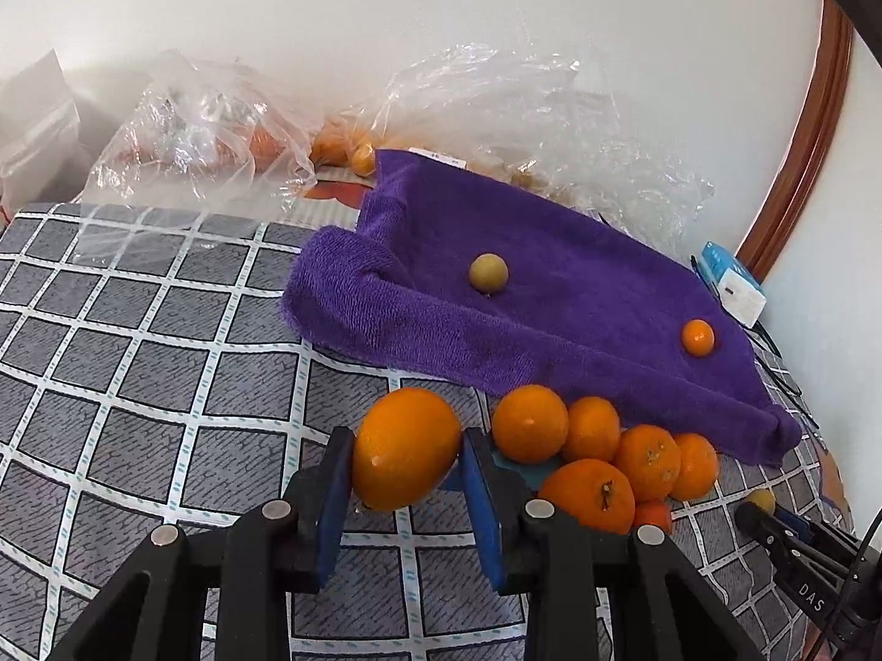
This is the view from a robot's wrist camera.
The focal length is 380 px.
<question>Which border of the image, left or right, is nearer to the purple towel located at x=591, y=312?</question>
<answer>right</answer>
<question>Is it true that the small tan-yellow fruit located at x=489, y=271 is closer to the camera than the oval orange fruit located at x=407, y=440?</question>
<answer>no</answer>
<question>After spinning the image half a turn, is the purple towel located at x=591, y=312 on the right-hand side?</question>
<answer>no</answer>
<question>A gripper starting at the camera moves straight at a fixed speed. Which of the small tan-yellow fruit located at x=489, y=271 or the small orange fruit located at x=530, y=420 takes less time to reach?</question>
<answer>the small orange fruit</answer>
